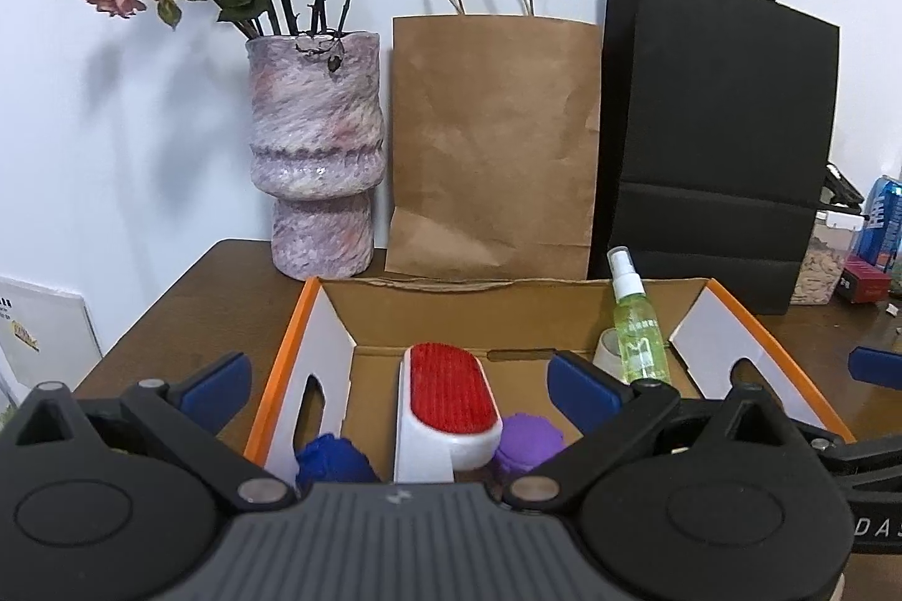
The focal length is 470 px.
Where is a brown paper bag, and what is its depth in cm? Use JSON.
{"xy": [495, 98], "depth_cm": 41.6}
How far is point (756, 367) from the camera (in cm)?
25.3
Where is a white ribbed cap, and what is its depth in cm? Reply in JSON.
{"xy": [626, 284], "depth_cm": 31.4}
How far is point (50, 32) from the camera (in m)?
0.498
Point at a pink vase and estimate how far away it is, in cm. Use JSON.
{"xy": [315, 118], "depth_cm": 38.3}
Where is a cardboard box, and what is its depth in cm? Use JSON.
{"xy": [335, 371], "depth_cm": 30.6}
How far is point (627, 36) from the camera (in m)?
0.349
